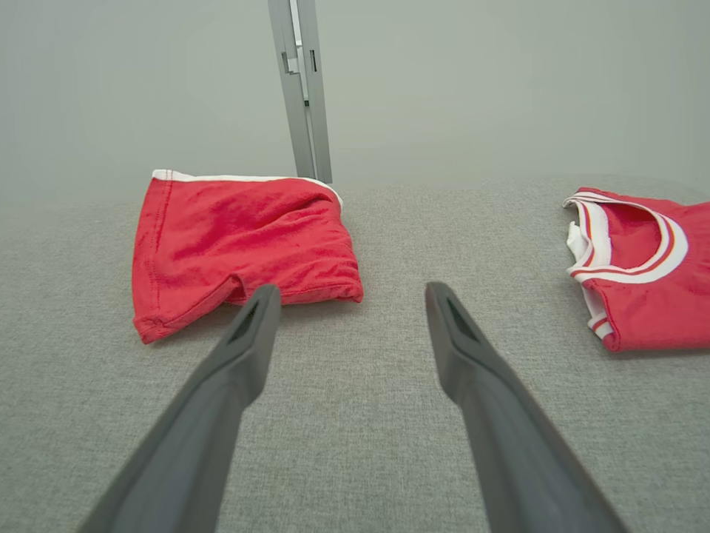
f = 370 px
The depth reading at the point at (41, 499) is 17cm.
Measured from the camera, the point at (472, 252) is 31cm away.
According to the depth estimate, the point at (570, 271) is 25cm from the camera.
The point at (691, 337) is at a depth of 21cm.
